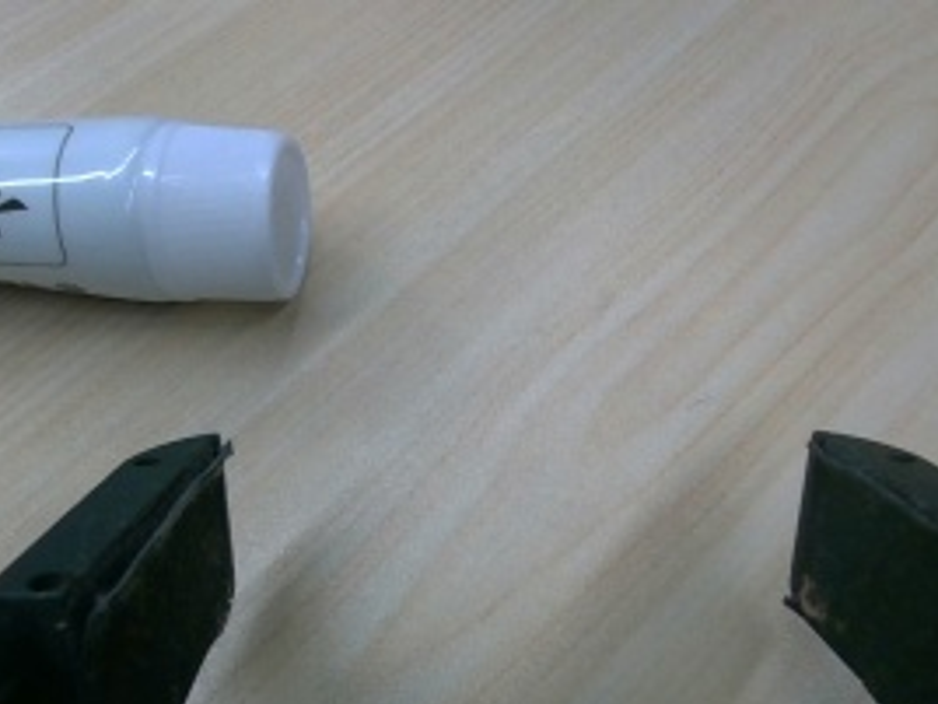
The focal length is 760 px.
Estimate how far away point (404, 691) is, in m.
0.106
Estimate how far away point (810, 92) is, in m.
0.151
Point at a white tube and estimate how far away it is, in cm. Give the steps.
Pixel: (117, 208)
Edges: (12, 127), (12, 281)
Apparent size = 281 - 127 = 154 px
True size: about 2.3 cm
Distance from the camera = focal length * true size / apparent size = 760 * 2.3 / 154 = 11.4 cm
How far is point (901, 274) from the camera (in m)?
0.132
